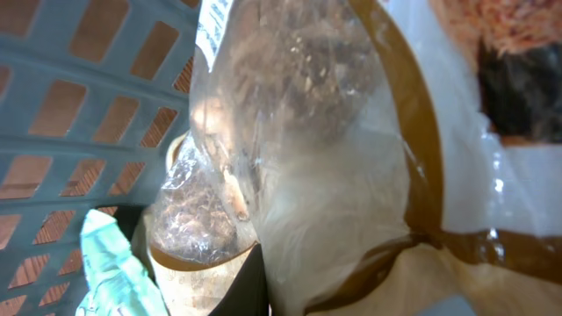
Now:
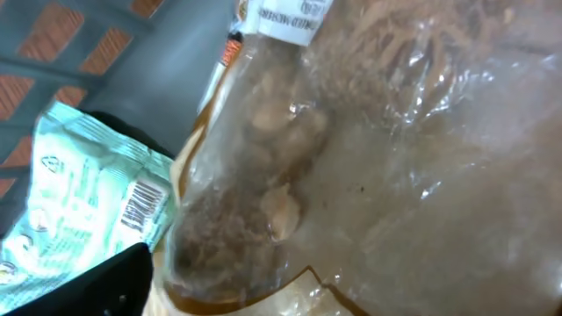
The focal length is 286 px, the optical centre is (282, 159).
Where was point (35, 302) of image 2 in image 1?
on the gripper
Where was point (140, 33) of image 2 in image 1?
[152, 161]
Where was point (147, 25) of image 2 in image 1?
[157, 153]
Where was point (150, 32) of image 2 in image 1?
[160, 158]
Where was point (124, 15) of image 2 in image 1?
[137, 153]
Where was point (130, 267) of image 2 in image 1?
on the gripper
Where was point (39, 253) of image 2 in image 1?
out of view
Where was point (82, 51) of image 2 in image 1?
[109, 184]
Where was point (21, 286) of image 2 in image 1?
out of view
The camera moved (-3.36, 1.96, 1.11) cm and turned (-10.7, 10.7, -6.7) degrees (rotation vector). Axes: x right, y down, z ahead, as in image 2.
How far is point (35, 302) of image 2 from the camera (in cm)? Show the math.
Same point in image 1: it moves with the camera, so can't triangulate
Estimated depth ≈ 5.9 cm
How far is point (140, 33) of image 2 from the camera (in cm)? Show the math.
Same point in image 1: (152, 161)
Lens distortion: small
Corrected for the turn = (152, 161) rotated by (10.7, -10.7, 6.7) degrees = (81, 83)
Parallax in x = 81 − 140 = -59 px
Pixels from centre = 81 − 282 = -201 px
Depth = (focal length × move right − pixels from centre × move ahead) ÷ parallax = (286 × (-3.36) − (-201) × 1.11) ÷ (-59) = (-960.96 − (-223.11)) ÷ (-59) = -737.85 ÷ (-59) = 12.5 cm
